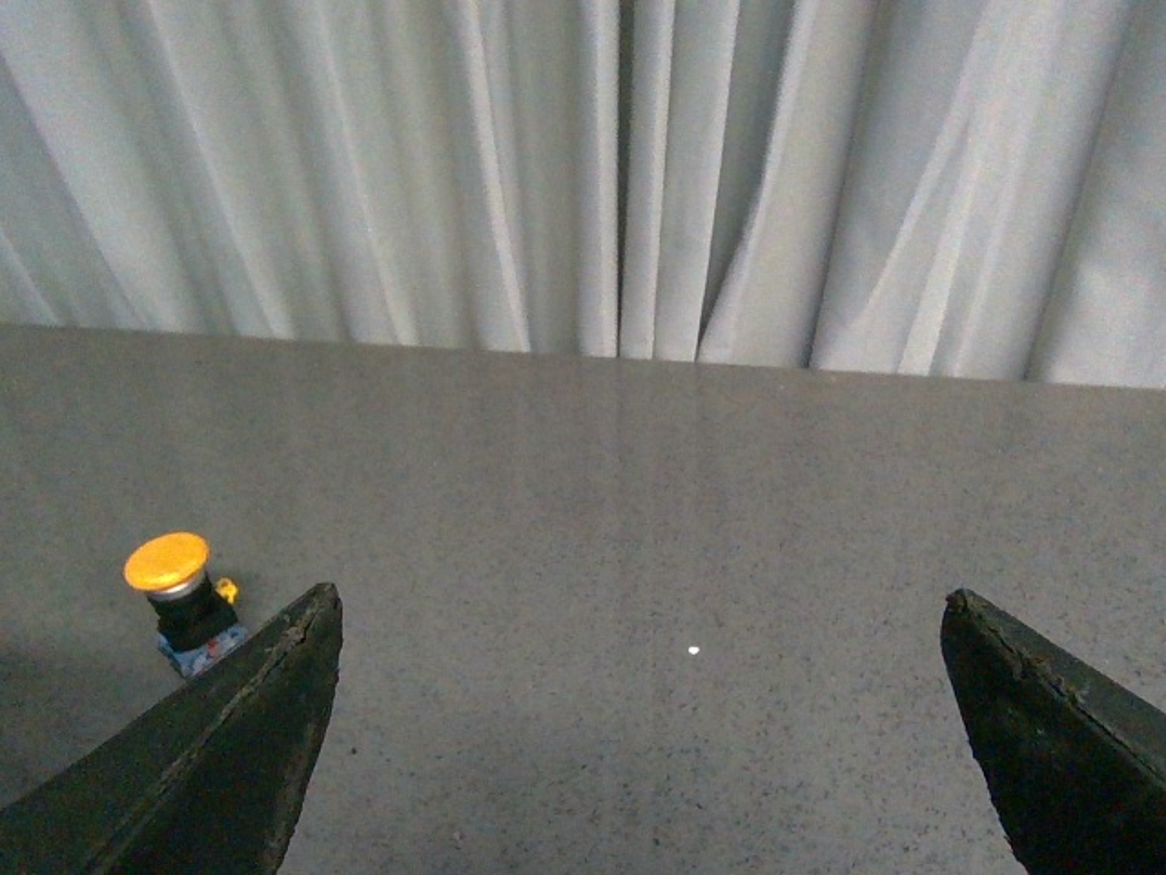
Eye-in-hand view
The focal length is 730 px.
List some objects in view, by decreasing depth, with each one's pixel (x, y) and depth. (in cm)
1. white curtain: [977, 188], 53.3 cm
2. bottle with orange lid: [199, 626], 36.2 cm

